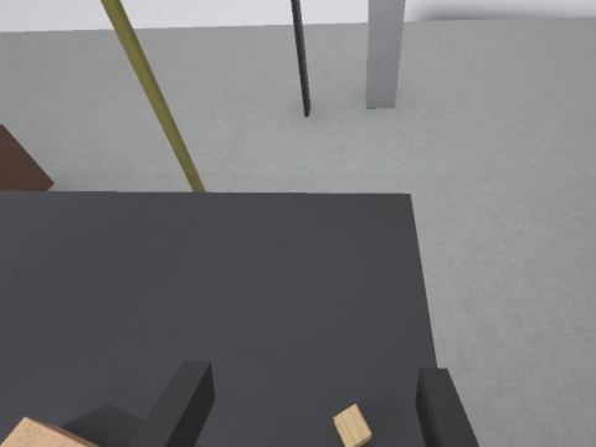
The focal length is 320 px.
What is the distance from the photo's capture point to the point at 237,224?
0.60m

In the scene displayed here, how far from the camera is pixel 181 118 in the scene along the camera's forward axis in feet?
8.78

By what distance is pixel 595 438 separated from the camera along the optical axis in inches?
36.87

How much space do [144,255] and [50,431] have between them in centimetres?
26.9

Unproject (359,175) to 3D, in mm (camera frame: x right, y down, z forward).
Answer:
(384, -295, 1957)

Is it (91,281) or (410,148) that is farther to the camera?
(410,148)

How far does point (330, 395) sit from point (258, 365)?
9.9 cm

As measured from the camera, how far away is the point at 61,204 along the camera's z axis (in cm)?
69.8

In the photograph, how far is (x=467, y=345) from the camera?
3.911ft

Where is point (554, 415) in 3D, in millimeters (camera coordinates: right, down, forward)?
(867, 650, 997)

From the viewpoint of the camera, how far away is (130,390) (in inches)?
16.79

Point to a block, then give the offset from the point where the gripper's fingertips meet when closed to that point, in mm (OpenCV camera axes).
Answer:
(353,427), offset (51, 143, 190)

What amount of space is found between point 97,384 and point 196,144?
7.037 ft

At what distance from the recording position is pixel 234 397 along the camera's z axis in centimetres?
40.1

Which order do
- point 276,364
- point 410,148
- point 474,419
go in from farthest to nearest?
point 410,148, point 474,419, point 276,364

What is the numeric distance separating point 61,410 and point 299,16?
2.27 m

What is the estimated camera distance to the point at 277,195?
639 mm

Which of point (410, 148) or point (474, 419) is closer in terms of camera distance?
point (474, 419)
